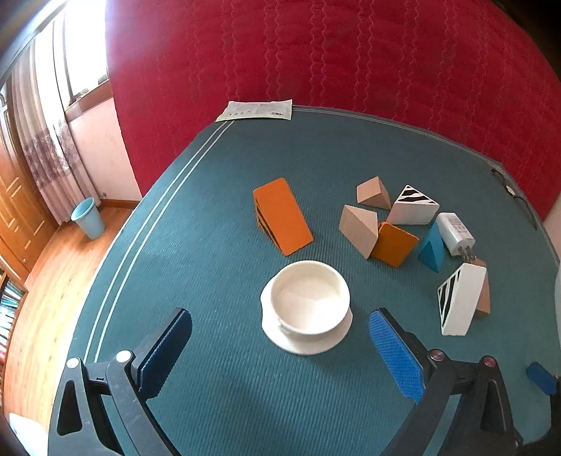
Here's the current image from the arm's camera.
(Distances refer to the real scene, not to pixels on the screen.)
Prompt: How far off is the spot at <358, 373> from the spot at <201, 220>?
Response: 187mm.

Prompt: How far off is the spot at <277, 118> from the spot at <196, 77>?
Response: 275mm.

Prompt: How far off is the spot at <122, 254> from the spot at <257, 145>?
Response: 230mm.

Prompt: Estimate how far from the lens the spot at <277, 118> is.
Response: 355mm.

Prompt: Tell me the distance between the camera and the spot at <201, 220>.
Response: 200mm.

Prompt: The spot at <358, 373> — depth?
Response: 118mm.

Prompt: I need to know: is the spot at <423, 148> over 100mm from the camera?
Response: Yes.

